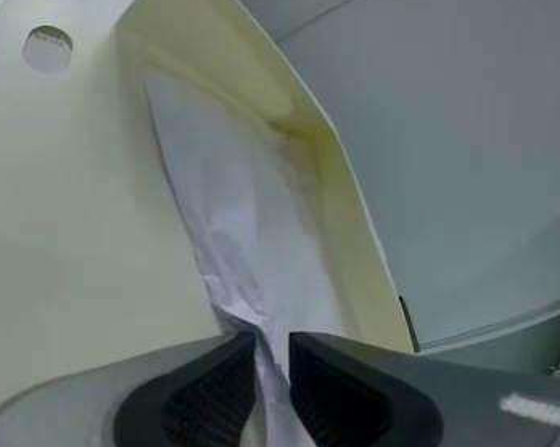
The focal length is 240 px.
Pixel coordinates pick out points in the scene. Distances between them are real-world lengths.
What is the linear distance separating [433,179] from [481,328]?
1202 mm

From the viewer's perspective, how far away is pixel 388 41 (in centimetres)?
62.9

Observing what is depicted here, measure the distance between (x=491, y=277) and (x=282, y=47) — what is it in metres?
1.43

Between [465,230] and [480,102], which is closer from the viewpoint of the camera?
[480,102]

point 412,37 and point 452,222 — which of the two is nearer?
point 412,37

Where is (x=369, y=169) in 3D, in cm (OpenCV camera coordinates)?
(34.1, -20.4, 88.9)

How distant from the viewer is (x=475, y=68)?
1.971 feet

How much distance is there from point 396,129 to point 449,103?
0.21 m

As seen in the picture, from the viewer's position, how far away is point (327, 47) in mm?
680

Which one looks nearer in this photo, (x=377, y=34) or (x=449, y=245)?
(x=377, y=34)

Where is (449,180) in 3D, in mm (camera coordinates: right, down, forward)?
(660, -163, 839)

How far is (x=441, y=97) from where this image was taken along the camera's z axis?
0.69 meters

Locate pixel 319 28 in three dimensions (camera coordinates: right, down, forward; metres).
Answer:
(0.133, -0.624, 0.649)

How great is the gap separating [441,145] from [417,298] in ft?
2.75

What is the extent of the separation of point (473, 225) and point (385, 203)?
42.9cm

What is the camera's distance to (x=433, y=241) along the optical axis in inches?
39.52

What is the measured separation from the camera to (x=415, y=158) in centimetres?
82.4

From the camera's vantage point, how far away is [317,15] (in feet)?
2.05

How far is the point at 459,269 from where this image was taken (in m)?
1.05

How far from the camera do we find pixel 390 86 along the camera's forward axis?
70.9 cm

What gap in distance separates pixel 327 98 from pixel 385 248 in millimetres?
700
